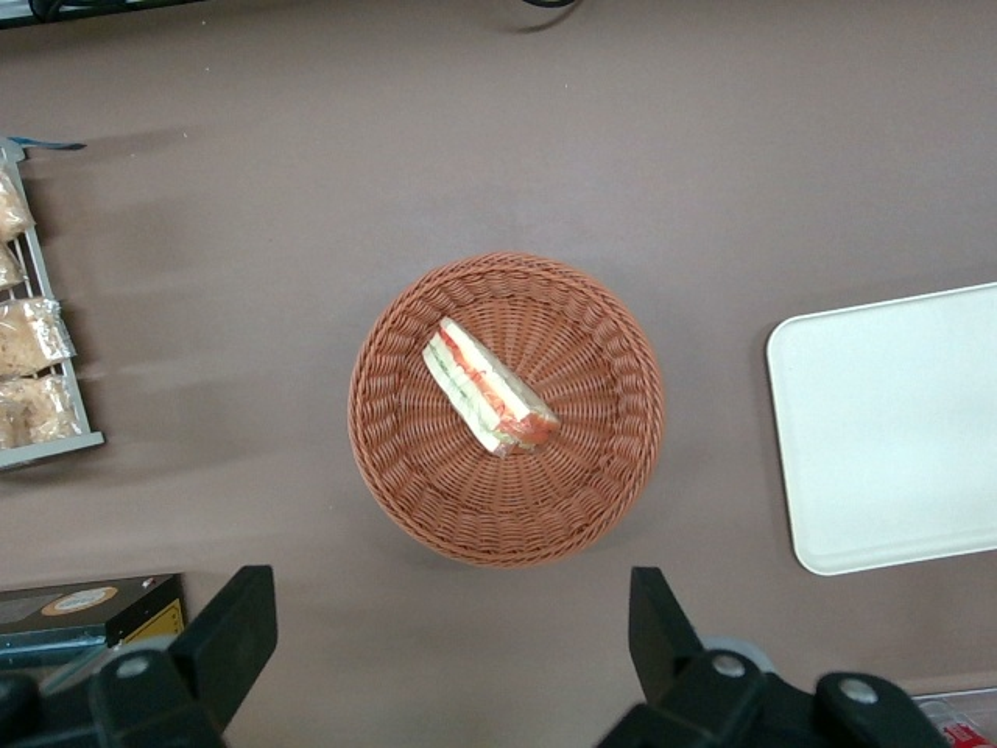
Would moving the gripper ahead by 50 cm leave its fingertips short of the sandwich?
no
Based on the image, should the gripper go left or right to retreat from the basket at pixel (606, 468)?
left
